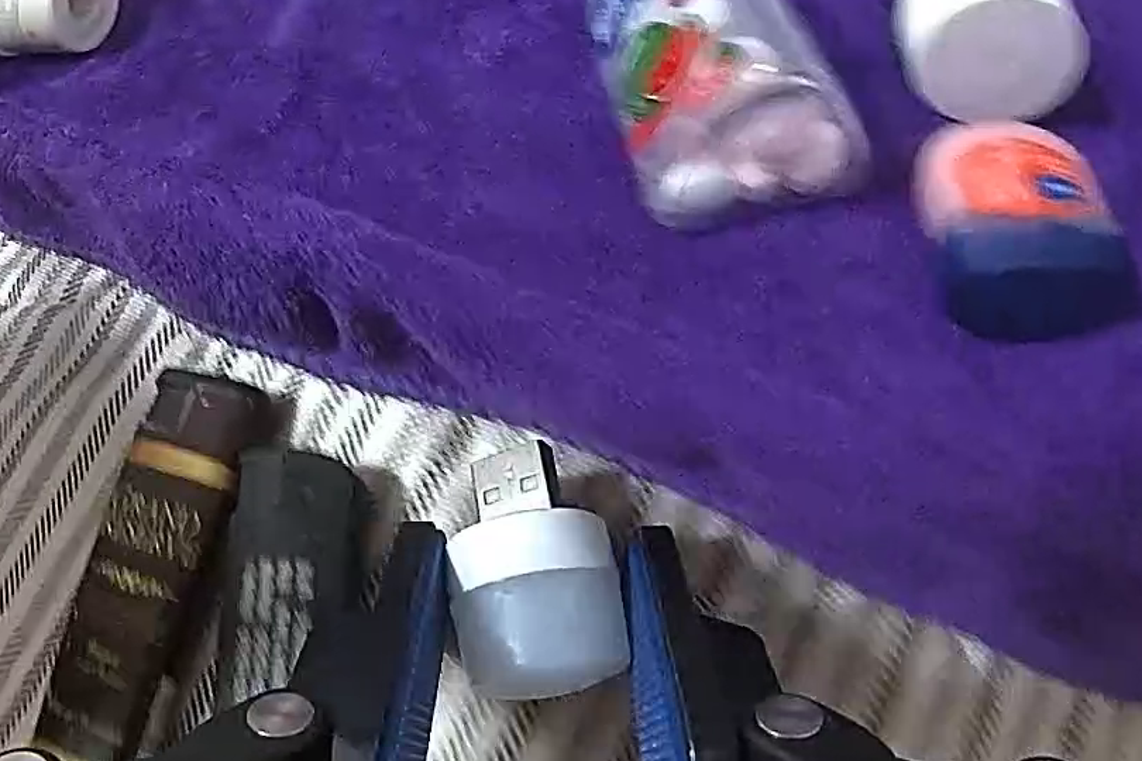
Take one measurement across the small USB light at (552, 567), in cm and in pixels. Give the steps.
Physical size ~ 2.1 cm
Edges: (448, 582), (614, 559)
Size in the image = sqrt((614 - 448)**2 + (582 - 559)**2) = 168 px
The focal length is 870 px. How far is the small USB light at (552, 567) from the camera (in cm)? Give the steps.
Distance from the camera = focal length * physical size / size in the image = 870 * 2.1 / 168 = 10.9 cm
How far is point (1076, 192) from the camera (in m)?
0.123
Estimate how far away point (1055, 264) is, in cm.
11.9
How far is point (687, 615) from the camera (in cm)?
9.6
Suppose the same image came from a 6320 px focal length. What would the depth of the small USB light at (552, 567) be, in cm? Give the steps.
Distance from the camera = focal length * physical size / size in the image = 6320 * 2.1 / 168 = 79.0 cm
